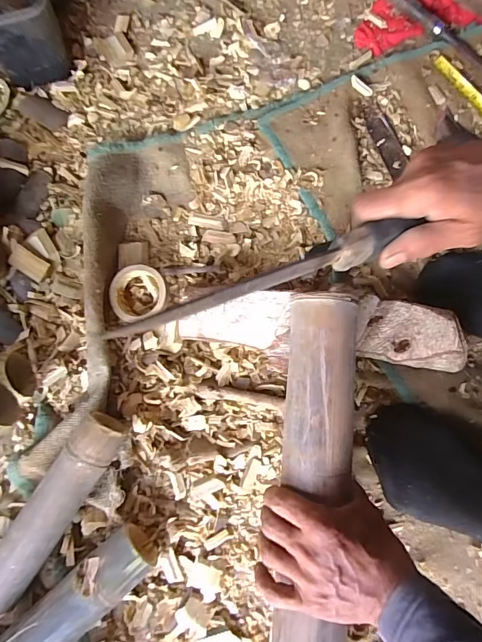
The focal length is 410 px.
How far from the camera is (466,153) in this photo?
0.282 metres

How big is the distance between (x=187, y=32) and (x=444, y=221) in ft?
1.816

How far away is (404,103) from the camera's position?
558mm

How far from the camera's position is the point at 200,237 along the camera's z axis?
1.834ft

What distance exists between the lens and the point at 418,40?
573 mm

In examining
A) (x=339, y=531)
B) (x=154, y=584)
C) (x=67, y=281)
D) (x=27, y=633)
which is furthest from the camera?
(x=67, y=281)

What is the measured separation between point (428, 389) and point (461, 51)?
1.632 feet

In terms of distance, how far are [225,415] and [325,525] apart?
7.23 inches

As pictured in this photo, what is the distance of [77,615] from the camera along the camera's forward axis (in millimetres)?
437

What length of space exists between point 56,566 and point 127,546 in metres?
0.109

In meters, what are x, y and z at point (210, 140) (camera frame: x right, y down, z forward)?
(-0.039, -0.262, 0.574)

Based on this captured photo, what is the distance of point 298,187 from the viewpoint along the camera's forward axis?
1.819 ft

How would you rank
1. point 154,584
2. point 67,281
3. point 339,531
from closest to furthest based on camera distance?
point 339,531
point 154,584
point 67,281

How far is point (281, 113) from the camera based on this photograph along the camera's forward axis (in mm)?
569

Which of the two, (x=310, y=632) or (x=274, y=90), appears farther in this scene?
(x=274, y=90)

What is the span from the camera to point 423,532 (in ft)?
1.531

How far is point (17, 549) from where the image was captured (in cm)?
45.0

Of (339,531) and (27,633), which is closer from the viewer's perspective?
(339,531)

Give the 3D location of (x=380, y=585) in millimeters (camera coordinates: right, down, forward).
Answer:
(121, 221, 347)

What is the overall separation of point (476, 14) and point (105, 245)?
2.087 ft

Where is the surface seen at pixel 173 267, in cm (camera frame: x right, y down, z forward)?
(-8.6, -7.6, 55.1)

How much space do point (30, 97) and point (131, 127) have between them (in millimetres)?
155

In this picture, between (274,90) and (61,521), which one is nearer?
(61,521)
